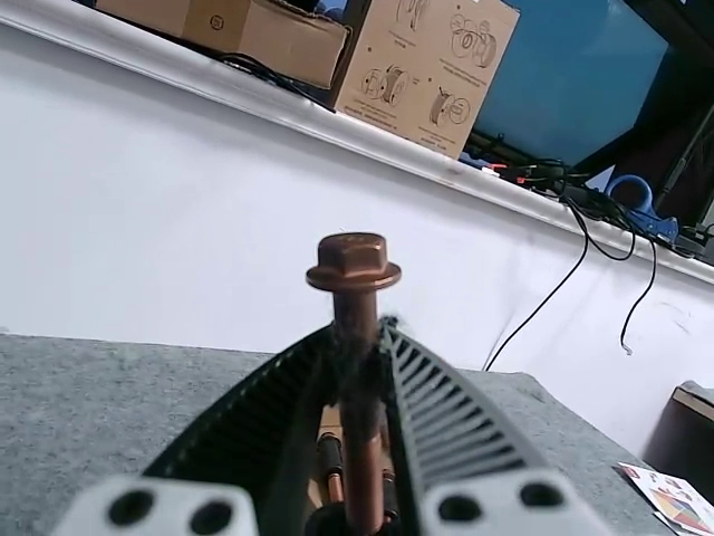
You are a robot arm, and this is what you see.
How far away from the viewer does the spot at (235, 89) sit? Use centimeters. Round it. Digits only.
41
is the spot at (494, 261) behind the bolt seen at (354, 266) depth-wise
Yes
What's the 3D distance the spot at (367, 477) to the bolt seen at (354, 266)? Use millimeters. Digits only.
56
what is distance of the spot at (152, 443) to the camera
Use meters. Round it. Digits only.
0.36
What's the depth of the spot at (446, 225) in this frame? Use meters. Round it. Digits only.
0.62
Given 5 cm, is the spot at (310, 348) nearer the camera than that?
No
